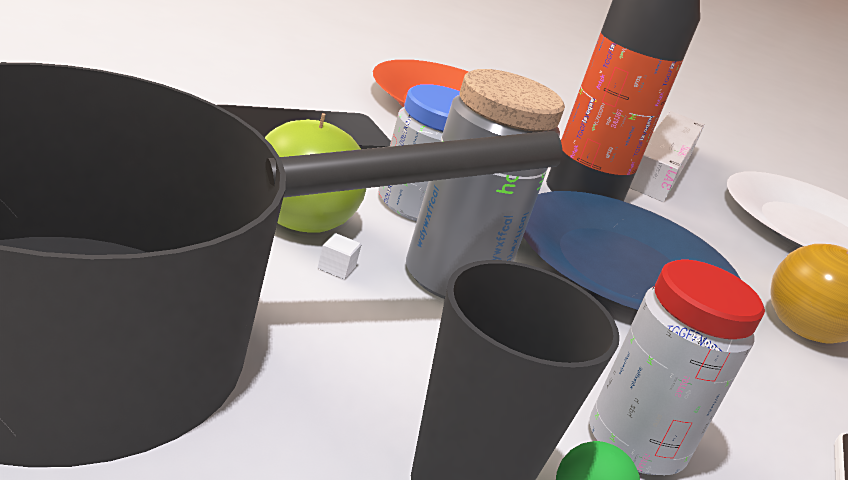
Could you work out the distance between the cube located at (339, 256) and the jar located at (676, 365) in cm? Round it. Reply in plain English.
=> Straight-line distance, the cube located at (339, 256) to the jar located at (676, 365): 23 cm.
Depth to the plate located at (611, 243), please. (Unit: cm) Round it. Answer in a sentence.
=> From the viewpoint of this photo, the plate located at (611, 243) is 74 cm away.
Determine whether the cube located at (339, 256) or the box located at (666, 155) is closer to the camera. Answer in a sentence.
=> In the comparison between the cube located at (339, 256) and the box located at (666, 155), the closer to the camera is the cube.
Does the cube located at (339, 256) measure less than 6 cm from side to side?
=> Yes
